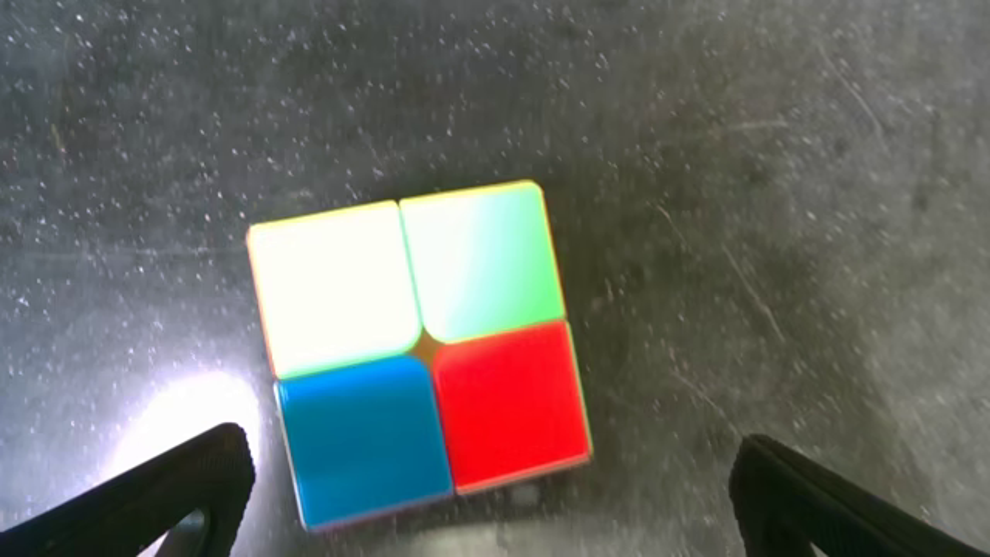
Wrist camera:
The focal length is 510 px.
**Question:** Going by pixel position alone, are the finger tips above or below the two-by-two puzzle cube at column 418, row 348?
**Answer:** Below

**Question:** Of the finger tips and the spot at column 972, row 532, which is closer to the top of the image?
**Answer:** The finger tips

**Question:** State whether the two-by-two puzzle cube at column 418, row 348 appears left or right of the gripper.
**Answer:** Left

